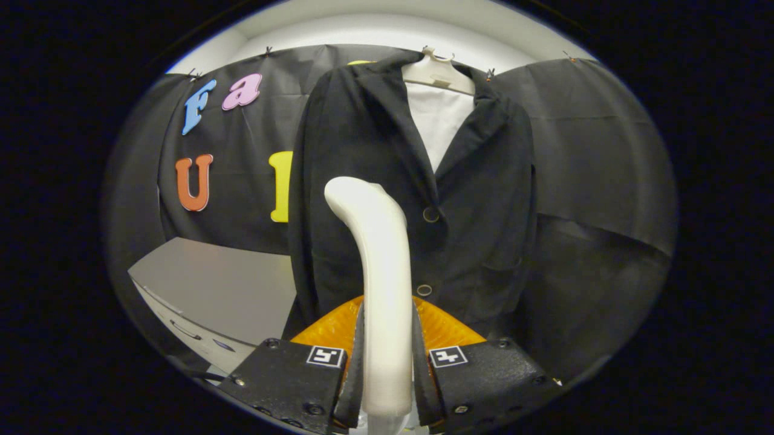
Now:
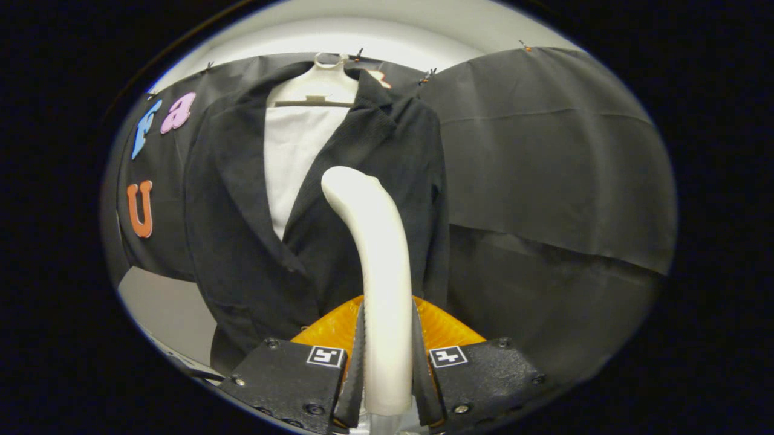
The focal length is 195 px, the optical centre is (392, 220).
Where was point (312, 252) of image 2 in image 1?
[455, 203]
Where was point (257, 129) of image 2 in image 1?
[403, 96]
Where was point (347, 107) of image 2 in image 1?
[470, 95]
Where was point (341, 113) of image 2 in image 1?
[469, 99]
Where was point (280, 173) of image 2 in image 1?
[426, 136]
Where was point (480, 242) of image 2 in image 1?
[547, 227]
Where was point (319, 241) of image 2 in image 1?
[462, 194]
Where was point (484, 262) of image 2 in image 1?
[549, 246]
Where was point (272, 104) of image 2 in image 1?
[404, 80]
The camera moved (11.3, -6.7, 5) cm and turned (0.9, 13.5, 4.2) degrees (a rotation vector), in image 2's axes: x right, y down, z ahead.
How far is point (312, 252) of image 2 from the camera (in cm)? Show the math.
Same point in image 1: (455, 203)
Lens distortion: too large to triangulate
Depth ≈ 20.7 cm
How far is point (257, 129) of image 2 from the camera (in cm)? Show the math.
Same point in image 1: (403, 96)
Lens distortion: too large to triangulate
Depth ≈ 17.1 cm
